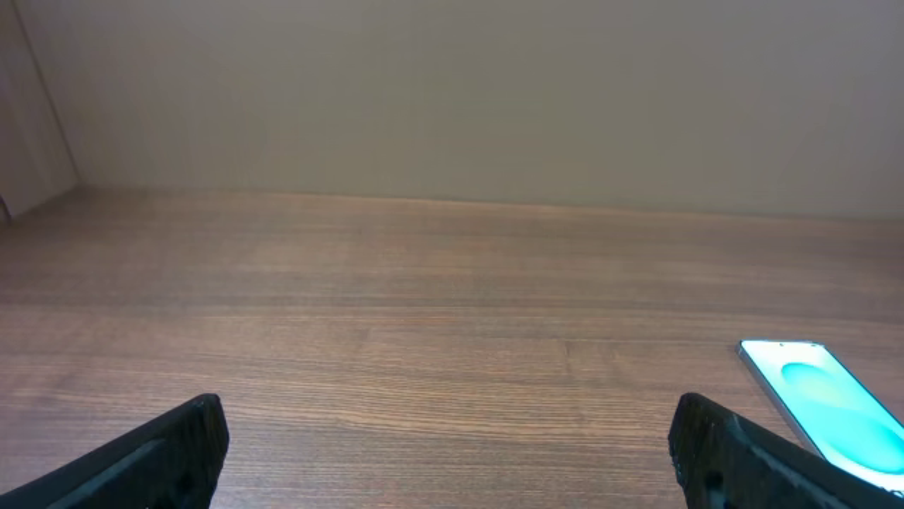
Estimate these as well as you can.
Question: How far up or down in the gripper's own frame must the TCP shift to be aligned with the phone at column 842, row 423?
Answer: Down: 0.164 m.

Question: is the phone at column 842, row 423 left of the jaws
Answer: No.

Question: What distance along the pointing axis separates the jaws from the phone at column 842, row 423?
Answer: 0.155 m.

